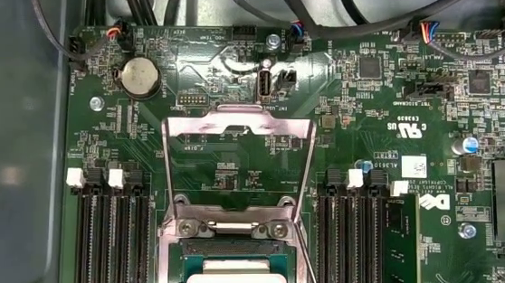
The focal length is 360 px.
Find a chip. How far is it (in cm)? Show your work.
Location: (480, 78)
Edge pixels: (480, 70), (480, 93)
Size in the image = 93 - 70 = 23 px
True size ≈ 1.2 cm
Distance from the camera = focal length × true size / size in the image = 360 × 1.2 / 23 = 18.8 cm
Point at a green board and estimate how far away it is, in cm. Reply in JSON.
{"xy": [355, 82], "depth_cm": 19.1}
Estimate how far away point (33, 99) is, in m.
0.16
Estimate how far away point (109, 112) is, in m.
0.19
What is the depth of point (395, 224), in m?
0.17
